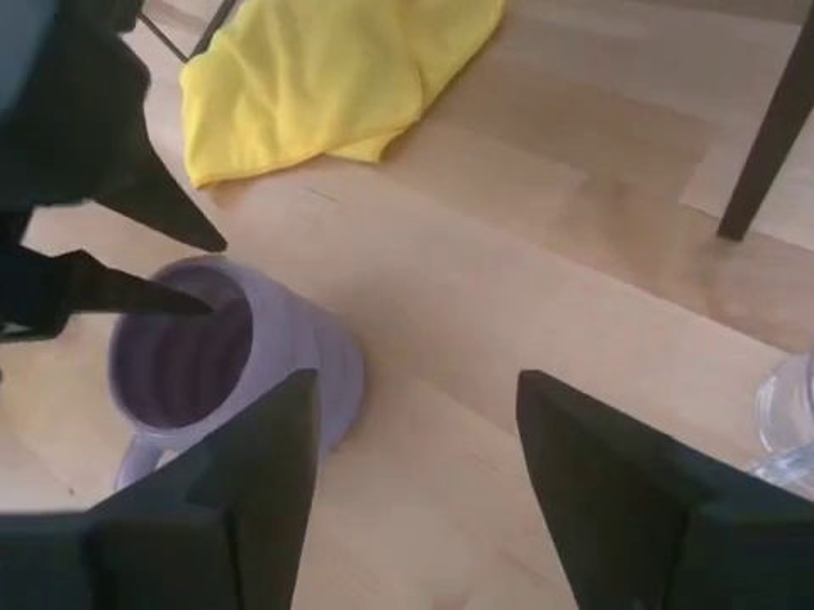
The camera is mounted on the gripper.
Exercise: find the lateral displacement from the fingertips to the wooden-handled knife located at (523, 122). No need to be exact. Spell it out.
Can't see any wooden-handled knife.
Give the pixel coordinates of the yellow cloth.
(329, 77)
